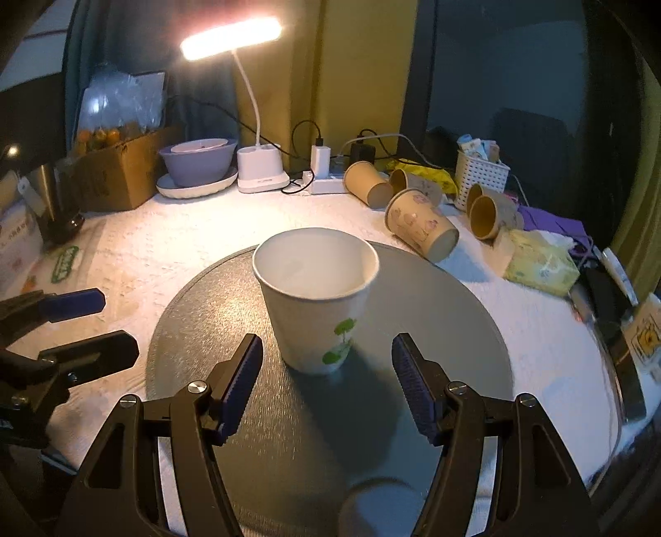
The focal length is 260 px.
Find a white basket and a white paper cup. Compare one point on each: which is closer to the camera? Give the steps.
White basket: at (481, 174), depth: about 40.1 cm
White paper cup: at (316, 302), depth: about 11.5 cm
Compare the depths: 11.5 < 40.1
Closer: white paper cup
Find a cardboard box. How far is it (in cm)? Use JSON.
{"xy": [120, 169], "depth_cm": 31.0}
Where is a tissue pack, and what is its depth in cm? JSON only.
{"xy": [539, 267], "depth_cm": 24.1}
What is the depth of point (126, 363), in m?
0.085
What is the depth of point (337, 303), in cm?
11.8
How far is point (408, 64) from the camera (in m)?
0.354
